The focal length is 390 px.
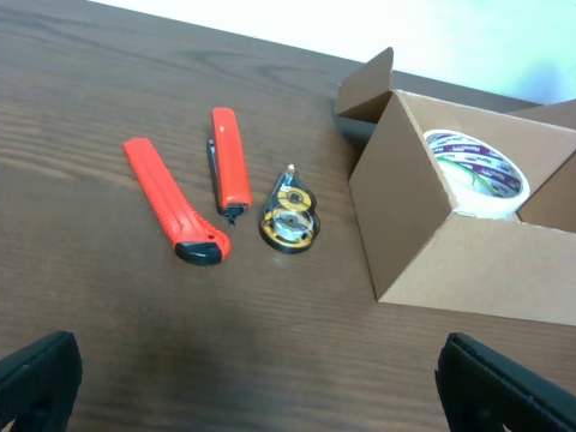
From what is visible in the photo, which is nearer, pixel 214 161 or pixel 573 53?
pixel 214 161

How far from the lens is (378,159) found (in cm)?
32.8

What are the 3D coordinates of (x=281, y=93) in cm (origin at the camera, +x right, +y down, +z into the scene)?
(-0.9, -14.8, 47.0)

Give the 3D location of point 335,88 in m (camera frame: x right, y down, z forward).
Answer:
(0.061, -0.167, 0.516)

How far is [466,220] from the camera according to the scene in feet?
0.75

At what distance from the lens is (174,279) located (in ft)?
0.84

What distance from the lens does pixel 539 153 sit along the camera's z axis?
0.37 meters

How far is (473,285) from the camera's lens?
278 millimetres

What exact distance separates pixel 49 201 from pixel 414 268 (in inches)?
10.20

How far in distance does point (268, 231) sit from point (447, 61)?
0.48 meters

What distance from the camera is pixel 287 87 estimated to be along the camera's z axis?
0.48 metres

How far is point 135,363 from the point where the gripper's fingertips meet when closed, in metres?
0.15

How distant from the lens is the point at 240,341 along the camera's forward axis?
23.9 centimetres

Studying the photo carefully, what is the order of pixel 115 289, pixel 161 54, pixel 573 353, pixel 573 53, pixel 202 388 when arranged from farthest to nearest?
pixel 573 53 > pixel 161 54 > pixel 573 353 > pixel 115 289 > pixel 202 388

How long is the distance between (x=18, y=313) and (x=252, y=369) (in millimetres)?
139

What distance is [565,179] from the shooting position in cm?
37.7

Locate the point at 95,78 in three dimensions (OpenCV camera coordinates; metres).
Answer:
(-0.200, -0.143, 0.388)

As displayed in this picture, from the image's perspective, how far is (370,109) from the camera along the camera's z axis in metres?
0.38

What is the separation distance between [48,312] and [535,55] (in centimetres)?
72.2

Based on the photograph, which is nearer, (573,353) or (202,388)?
(202,388)

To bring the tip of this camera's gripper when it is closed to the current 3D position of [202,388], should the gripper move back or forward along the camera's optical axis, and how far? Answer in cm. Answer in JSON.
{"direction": "forward", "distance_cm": 11.9}

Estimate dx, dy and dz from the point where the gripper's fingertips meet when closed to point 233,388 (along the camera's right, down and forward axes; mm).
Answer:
(-23, 64, 124)

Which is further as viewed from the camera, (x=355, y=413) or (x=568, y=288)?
(x=568, y=288)

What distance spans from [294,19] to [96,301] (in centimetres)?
48.2

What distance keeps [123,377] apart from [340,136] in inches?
12.90

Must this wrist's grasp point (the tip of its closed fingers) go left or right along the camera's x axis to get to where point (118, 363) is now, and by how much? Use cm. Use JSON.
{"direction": "left", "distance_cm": 8.6}

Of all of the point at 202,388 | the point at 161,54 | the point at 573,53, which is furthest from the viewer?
the point at 573,53
